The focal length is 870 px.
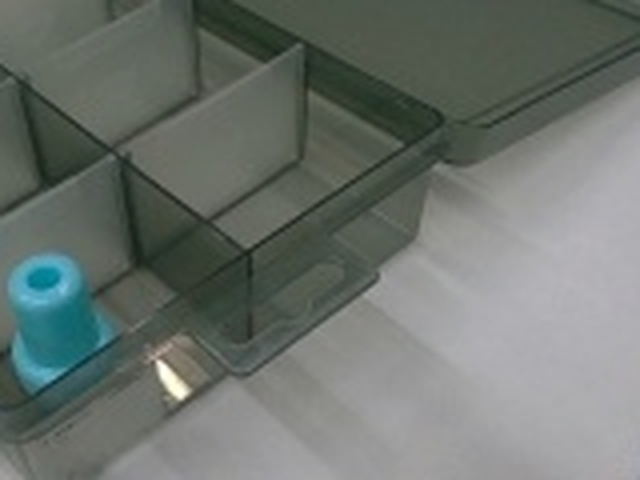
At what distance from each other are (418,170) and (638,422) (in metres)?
0.08

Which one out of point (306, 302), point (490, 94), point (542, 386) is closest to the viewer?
point (306, 302)

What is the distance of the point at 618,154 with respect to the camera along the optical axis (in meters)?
0.28

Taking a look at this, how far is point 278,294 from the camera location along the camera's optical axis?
0.20 metres

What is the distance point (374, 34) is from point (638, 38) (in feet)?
0.27

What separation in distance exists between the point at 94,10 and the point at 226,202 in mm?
99

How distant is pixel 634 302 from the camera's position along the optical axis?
24.2 cm

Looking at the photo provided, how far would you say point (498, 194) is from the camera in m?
0.27

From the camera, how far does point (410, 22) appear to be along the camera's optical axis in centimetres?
32.7

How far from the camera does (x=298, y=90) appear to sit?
0.26m

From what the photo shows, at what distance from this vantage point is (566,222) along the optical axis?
0.26 m

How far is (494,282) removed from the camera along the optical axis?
246 mm

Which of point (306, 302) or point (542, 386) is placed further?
point (542, 386)

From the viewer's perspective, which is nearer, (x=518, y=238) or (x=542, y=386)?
(x=542, y=386)

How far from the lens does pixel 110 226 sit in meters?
0.23

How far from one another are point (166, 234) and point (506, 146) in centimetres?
9.8

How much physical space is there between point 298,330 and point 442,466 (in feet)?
0.16

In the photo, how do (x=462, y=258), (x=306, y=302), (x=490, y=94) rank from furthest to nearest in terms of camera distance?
(x=490, y=94) → (x=462, y=258) → (x=306, y=302)

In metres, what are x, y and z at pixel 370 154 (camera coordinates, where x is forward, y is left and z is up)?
(0.253, -0.012, 0.023)

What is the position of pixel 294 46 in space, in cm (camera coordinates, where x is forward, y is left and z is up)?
(24.6, 0.8, 5.2)

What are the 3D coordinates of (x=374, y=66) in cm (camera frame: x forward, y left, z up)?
(30.8, -1.6, 5.8)

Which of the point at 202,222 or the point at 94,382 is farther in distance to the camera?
the point at 202,222

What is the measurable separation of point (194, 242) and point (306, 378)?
1.76 inches
